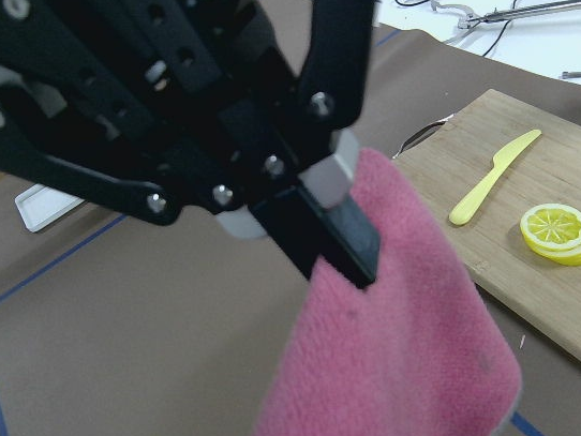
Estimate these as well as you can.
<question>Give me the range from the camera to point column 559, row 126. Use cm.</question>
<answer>About 59.2 cm.</answer>
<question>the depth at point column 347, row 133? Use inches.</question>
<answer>Roughly 5.2 in from the viewpoint.</answer>
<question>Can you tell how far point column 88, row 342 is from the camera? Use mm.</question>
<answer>Approximately 584 mm.</answer>
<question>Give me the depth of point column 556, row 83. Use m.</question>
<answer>0.661 m from the camera.</answer>
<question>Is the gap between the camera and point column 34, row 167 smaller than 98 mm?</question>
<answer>No.</answer>
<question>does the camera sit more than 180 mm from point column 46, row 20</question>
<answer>No.</answer>
